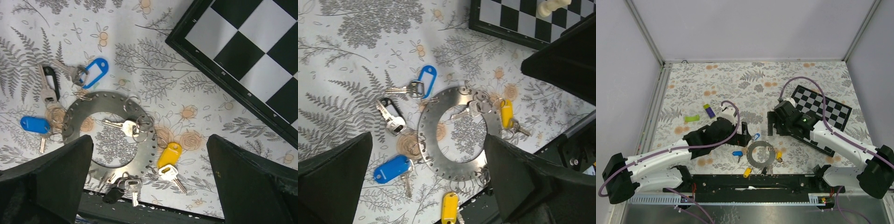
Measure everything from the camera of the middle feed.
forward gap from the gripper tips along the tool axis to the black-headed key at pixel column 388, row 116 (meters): 0.082
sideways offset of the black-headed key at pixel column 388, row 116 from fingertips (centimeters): left: 5.2
